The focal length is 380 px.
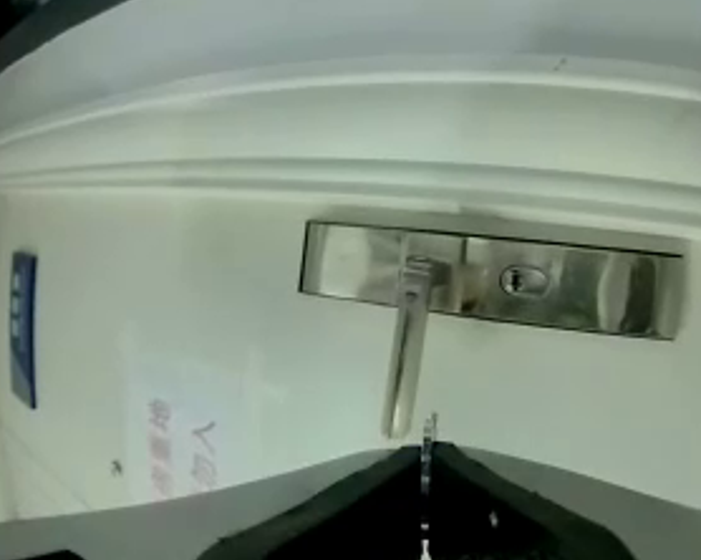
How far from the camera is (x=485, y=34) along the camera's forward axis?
25.6cm

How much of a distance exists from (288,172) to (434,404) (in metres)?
0.23

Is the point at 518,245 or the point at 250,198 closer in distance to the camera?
the point at 518,245

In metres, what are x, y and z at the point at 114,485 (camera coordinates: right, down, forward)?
(-0.349, 0.295, 0.489)

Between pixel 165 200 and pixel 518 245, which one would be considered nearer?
pixel 518 245

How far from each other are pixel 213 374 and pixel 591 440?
370 millimetres

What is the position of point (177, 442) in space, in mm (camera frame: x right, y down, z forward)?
(-210, 193, 431)

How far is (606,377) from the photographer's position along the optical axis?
0.25 metres

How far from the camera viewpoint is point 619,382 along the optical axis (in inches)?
9.49

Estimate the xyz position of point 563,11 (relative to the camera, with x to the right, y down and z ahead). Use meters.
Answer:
(0.161, -0.214, 0.230)

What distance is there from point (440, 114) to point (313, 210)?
0.479 ft

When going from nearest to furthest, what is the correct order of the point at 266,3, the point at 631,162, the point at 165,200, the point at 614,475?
the point at 631,162 → the point at 614,475 → the point at 266,3 → the point at 165,200

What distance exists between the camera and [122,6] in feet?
1.57

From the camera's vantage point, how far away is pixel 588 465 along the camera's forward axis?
0.25m

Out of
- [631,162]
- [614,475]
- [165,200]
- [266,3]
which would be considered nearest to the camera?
[631,162]

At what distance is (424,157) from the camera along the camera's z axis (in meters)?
0.27

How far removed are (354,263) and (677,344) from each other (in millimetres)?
269

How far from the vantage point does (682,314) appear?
217 mm

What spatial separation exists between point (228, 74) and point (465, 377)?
348mm

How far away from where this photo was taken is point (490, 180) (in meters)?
0.25

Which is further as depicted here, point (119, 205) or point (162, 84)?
point (119, 205)

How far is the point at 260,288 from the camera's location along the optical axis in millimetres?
378

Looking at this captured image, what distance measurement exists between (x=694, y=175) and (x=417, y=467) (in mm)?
263
